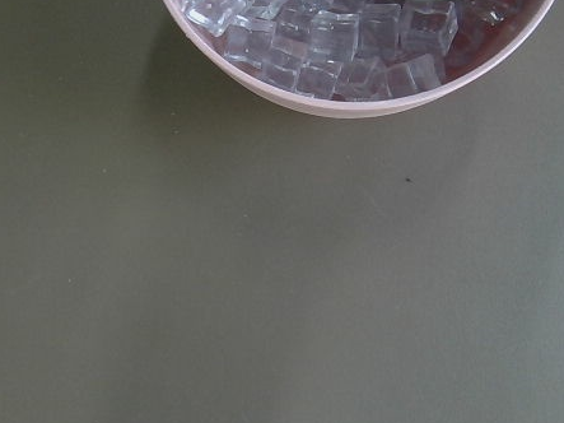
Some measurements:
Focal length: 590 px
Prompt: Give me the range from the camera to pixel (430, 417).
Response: It's roughly 32.5 cm from the lens.

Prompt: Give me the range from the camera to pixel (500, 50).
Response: It's roughly 25.6 cm from the lens.

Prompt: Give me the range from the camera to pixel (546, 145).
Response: It's roughly 34.5 cm from the lens.

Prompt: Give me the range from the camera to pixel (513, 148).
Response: It's roughly 34.6 cm from the lens.

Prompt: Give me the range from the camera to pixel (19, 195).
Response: It's roughly 35.2 cm from the lens.

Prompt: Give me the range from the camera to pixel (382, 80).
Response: It's roughly 29.0 cm from the lens.

